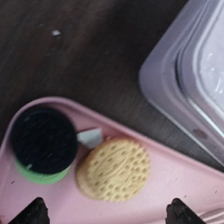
[request] From what the wrist cam shows, up or down to be dead-on the black cookie @ x=43, y=140?
[reply] Per the wrist feed, pointing the jaws at the black cookie @ x=43, y=140 needs a move up.
[request] Left or right of the gripper: the black cookie @ x=43, y=140?
[reply] To grasp the black cookie @ x=43, y=140, the jaws have to slide left.
[request] Give me the side offset to the round tan cookie @ x=113, y=169, measured from the fingertips.
[reply] With respect to the gripper tips, the lateral displacement of the round tan cookie @ x=113, y=169 is 0.3 cm to the right.
[request] How far to go forward till I'm level with the black cookie @ x=43, y=140?
[reply] Ignoring sideways offset, the black cookie @ x=43, y=140 is ahead of the fingertips along the gripper's pointing direction by 3.5 cm.
[request] gripper pushed 8.2 cm where it points... still short of the round tan cookie @ x=113, y=169?
[reply] No
